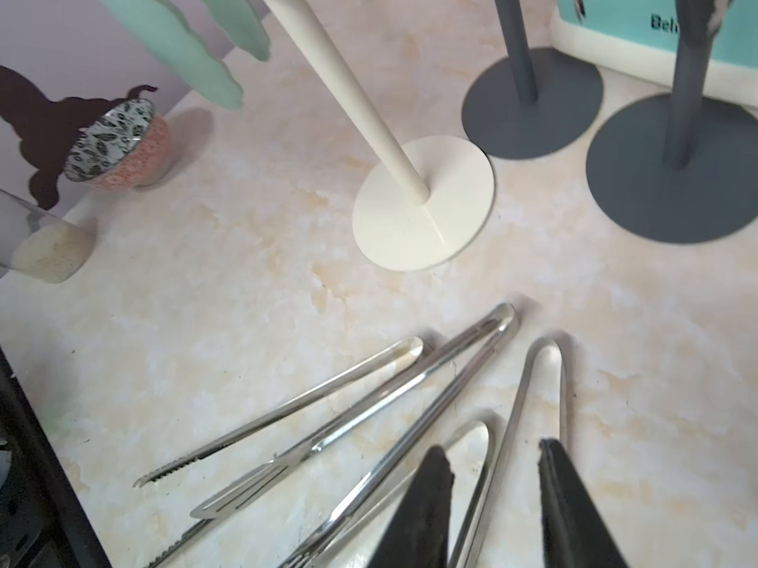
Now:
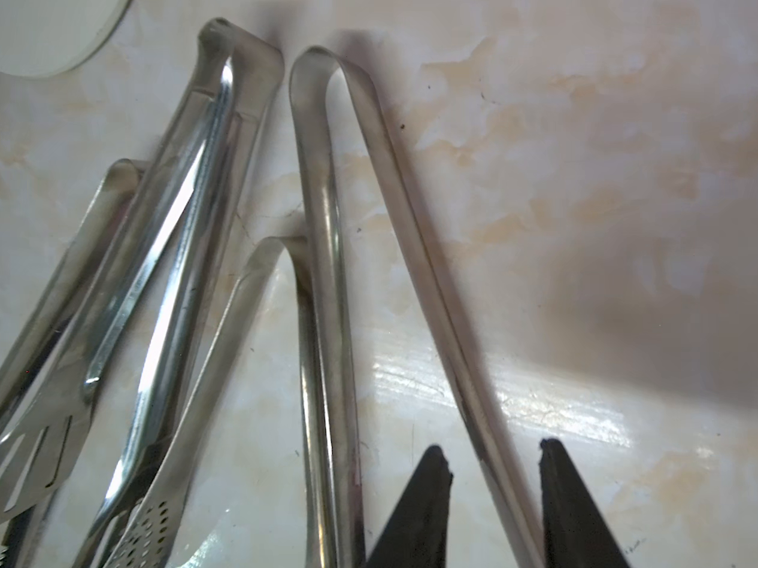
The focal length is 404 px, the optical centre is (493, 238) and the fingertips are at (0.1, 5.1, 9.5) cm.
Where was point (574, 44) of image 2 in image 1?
[687, 402]
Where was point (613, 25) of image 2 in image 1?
[711, 404]
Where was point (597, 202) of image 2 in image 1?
[682, 504]
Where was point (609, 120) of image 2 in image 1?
[699, 455]
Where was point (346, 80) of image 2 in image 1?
[559, 358]
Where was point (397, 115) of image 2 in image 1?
[574, 388]
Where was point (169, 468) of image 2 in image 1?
[334, 542]
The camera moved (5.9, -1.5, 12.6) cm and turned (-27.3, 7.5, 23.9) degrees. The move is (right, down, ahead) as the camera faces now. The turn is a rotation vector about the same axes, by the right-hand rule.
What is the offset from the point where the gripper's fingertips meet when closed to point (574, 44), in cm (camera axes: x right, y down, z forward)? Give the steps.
In image 1: (687, 402)
Lens distortion: small, but non-square pixels can throw off triangulation
Estimated depth ≈ 13.6 cm
Right of the camera ≈ 2.7 cm
Down from the camera ≈ -6.1 cm
From the fingertips = (right, down, depth) - fingertips = (2.7, -6.1, 13.6) - (0.1, 5.1, 9.5) = (2.6, -11.2, 4.1) cm
Would closing now pinch that exact spot? no
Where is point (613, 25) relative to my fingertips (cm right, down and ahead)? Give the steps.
In image 1: (711, 404)
Lens distortion: small, but non-square pixels can throw off triangulation
Estimated depth ≈ 13.3 cm
Right of the camera ≈ 4.0 cm
Down from the camera ≈ -6.5 cm
From the fingertips = (right, down, depth) - fingertips = (4.0, -6.5, 13.3) - (0.1, 5.1, 9.5) = (3.9, -11.6, 3.8) cm
Would closing now pinch that exact spot? no
